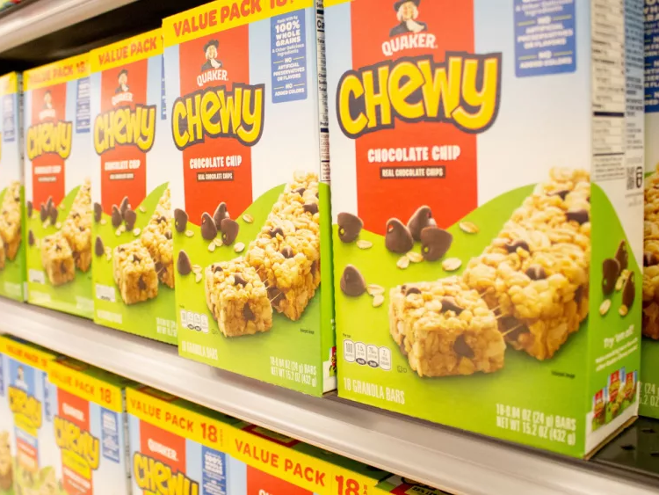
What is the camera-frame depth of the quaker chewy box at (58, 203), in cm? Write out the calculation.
Edges: (58, 60), (62, 311)
True span across the view ~ 19.6 cm
Span in pixels = sqrt((62 - 58)**2 + (311 - 60)**2) = 251 px
Focal length ~ 990 px
Distance from the camera = focal length * true span / span in pixels = 990 * 19.6 / 251 = 77.3 cm
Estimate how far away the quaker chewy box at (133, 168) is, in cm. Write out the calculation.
Edges: (129, 37), (141, 336)
True span across the view ~ 21.0 cm
Span in pixels = sqrt((141 - 129)**2 + (336 - 37)**2) = 299 px
Distance from the camera = focal length * true span / span in pixels = 990 * 21.0 / 299 = 69.5 cm
